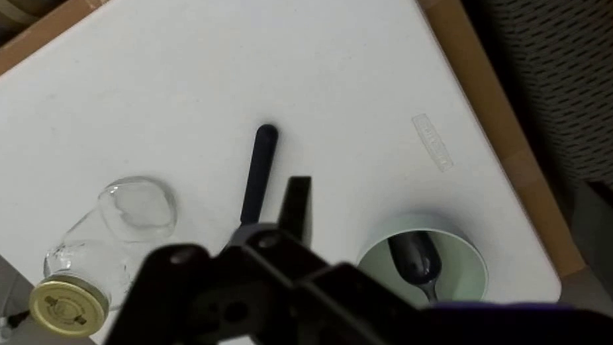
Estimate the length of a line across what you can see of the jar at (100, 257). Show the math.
Physical span ~ 18.8 cm
Endpoints: (47, 328), (157, 181)
Span in pixels = sqrt((157 - 47)**2 + (328 - 181)**2) = 184 px
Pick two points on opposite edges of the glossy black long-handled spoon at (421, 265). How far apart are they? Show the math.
Physical span ~ 5.2 cm
Endpoints: (399, 274), (440, 259)
Span in pixels = sqrt((440 - 399)**2 + (274 - 259)**2) = 44 px
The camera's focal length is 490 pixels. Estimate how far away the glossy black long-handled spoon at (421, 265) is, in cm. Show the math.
Distance from the camera = focal length * physical span / span in pixels = 490 * 5.2 / 44 = 57.9 cm
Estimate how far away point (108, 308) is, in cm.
43.3
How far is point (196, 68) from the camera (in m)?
0.518
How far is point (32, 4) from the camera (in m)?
0.558
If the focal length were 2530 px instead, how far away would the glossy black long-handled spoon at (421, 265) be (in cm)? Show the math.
Distance from the camera = focal length * physical span / span in pixels = 2530 * 5.2 / 44 = 299.0 cm
